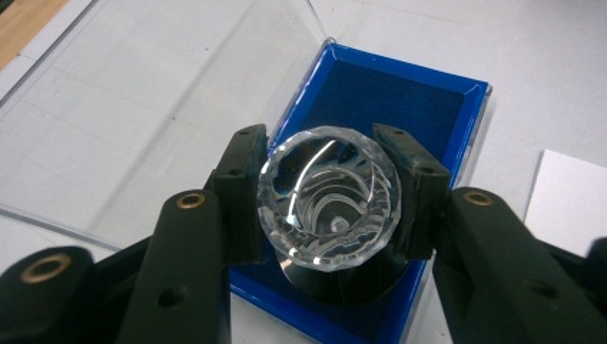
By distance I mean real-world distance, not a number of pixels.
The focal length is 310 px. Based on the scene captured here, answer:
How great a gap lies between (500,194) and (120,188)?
194mm

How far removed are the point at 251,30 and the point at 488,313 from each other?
7.90 inches

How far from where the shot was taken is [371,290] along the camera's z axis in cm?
9.7

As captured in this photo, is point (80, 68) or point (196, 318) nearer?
point (196, 318)

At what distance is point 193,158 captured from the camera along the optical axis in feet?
0.566

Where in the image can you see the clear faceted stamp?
(329, 195)

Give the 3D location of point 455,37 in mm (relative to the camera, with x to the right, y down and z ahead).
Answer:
(87, -77, 176)

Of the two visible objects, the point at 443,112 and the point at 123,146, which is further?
the point at 123,146

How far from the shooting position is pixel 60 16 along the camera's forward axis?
9.49 inches

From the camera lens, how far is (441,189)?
79 millimetres

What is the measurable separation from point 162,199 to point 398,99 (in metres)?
0.132

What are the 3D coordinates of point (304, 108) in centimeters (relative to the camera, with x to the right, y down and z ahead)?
(0.0, -3.2, 15.4)

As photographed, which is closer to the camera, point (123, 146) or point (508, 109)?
point (508, 109)

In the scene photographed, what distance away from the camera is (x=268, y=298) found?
123 mm

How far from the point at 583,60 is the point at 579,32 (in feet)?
0.063

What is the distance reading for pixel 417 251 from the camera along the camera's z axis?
8.7 cm

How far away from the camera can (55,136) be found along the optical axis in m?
0.194

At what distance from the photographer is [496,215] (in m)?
0.070
